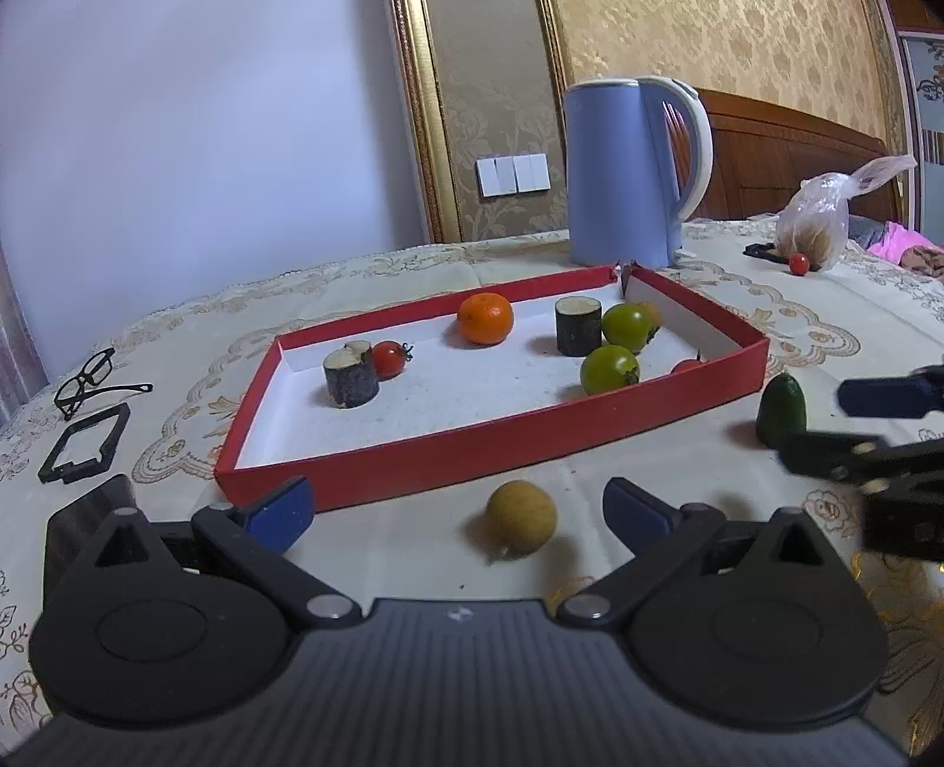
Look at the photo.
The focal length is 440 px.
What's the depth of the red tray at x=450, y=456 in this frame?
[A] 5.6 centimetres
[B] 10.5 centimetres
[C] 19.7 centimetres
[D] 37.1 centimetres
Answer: [C]
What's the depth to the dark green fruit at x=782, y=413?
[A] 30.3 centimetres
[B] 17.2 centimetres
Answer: [B]
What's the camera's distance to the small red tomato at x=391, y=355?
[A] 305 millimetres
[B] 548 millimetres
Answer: [A]
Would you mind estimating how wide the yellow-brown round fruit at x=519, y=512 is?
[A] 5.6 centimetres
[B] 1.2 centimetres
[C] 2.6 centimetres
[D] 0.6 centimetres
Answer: [C]
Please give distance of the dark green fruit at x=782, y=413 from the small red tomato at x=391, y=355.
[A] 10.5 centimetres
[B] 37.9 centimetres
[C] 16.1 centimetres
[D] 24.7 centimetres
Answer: [D]
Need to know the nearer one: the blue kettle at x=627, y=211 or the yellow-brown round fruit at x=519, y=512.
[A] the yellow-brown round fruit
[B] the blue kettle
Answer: [A]
